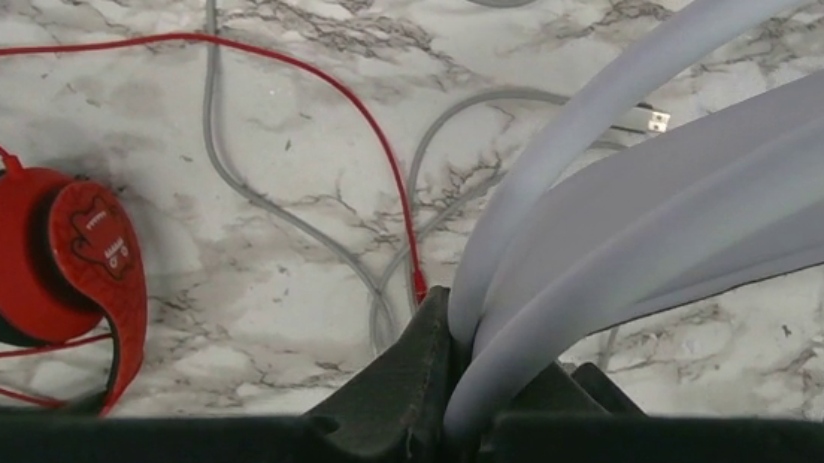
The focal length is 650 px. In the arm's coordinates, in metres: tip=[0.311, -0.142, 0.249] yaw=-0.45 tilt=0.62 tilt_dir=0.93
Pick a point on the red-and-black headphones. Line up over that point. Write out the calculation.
Red-and-black headphones: pixel (35, 244)
Going straight down, the gripper lands at: (437, 145)
Gap right in the image ≈ -0.186 m
Gap up in the image ≈ -0.031 m
Image right, in the arm's axes = (cos(yaw), sin(yaw)) = (cos(-0.45), sin(-0.45)) = (0.900, -0.435)
Image up, in the arm's axes = (-sin(yaw), cos(yaw)) = (0.435, 0.900)
Move = gap right * image right + gap up * image up = -0.186 * (0.900, -0.435) + (-0.031) * (0.435, 0.900) = (-0.181, 0.053) m
Target = tip + move = (0.311, -0.142) + (-0.181, 0.053) = (0.130, -0.089) m
Length of the move = sqrt((-0.181)^2 + 0.053^2) = 0.189 m
Lined up before the move (within 0.02 m)? 0.189 >= 0.02, so no
